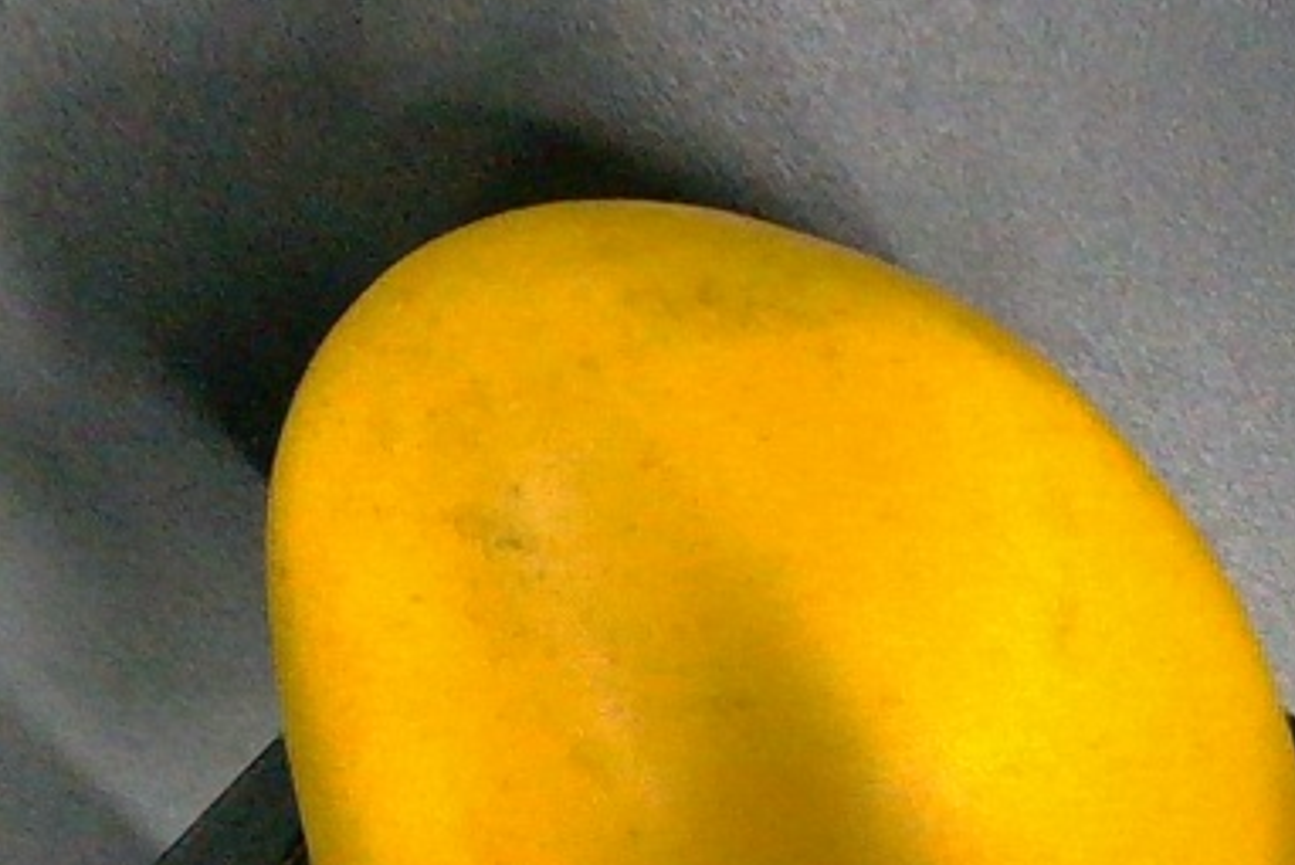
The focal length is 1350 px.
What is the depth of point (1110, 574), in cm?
7.0
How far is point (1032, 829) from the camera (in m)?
0.06
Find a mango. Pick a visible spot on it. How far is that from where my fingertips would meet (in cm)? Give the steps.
Where the fingertips would meet: at (753, 691), depth ≈ 10.0 cm
Mango: at (798, 734), depth ≈ 6.5 cm
Forward = object depth − fingertip depth = 6.5 − 10.0 = -3.5 cm
Right of the fingertips ≈ -0.1 cm
Down from the fingertips ≈ -0.6 cm
Straight-line distance = √(forward² + right² + down²) = √((-3.5)² + (-0.1)² + (-0.6)²) = 3.6 cm
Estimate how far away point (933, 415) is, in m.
0.07
